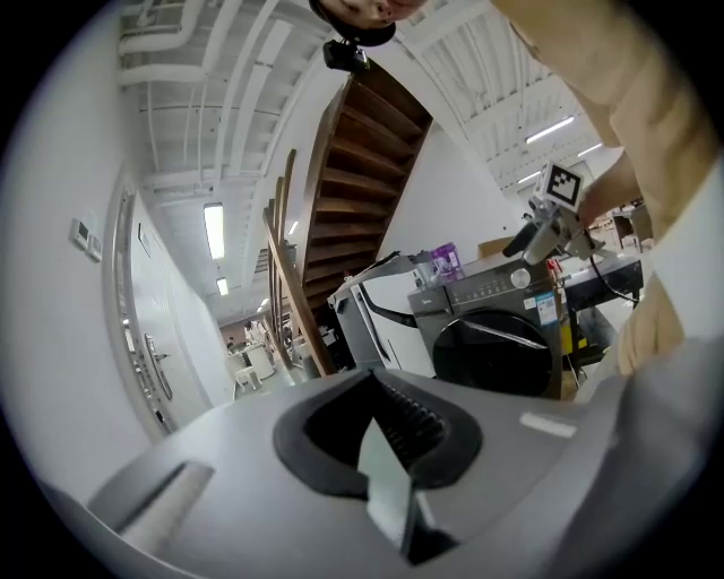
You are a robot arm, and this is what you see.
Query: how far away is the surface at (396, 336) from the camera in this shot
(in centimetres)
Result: 105.5 cm.
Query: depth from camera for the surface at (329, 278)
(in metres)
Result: 2.288 m.
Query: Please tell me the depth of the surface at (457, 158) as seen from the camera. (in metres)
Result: 1.552 m.
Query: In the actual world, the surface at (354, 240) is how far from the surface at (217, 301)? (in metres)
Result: 4.034 m.
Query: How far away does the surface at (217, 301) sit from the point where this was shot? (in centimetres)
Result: 360.0 cm.
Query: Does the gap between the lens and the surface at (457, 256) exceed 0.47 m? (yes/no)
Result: Yes.
